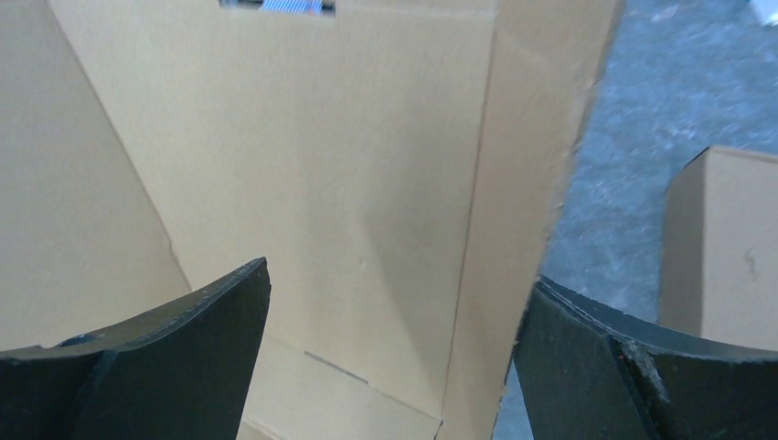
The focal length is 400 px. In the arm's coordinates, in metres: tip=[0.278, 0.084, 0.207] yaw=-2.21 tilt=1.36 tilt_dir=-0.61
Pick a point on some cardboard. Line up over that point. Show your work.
Cardboard: at (719, 258)
Going straight down, the gripper lands at: (414, 349)
Gap right in the picture ≈ 0.223 m
Gap up in the picture ≈ 0.050 m
Picture right, in the arm's axes = (cos(yaw), sin(yaw)) = (cos(-2.21), sin(-2.21)) = (-0.597, -0.803)
Picture up, in the arm's axes = (-sin(yaw), cos(yaw)) = (0.803, -0.597)
Move = gap right × picture right + gap up × picture up = 0.223 × (-0.597, -0.803) + 0.050 × (0.803, -0.597) = (-0.093, -0.209) m
Target = tip + move = (0.278, 0.084) + (-0.093, -0.209) = (0.185, -0.125) m
Length of the move = √((-0.093)² + (-0.209)²) = 0.229 m
Lined up already (within 0.02 m)? 0.229 ≥ 0.02, so no
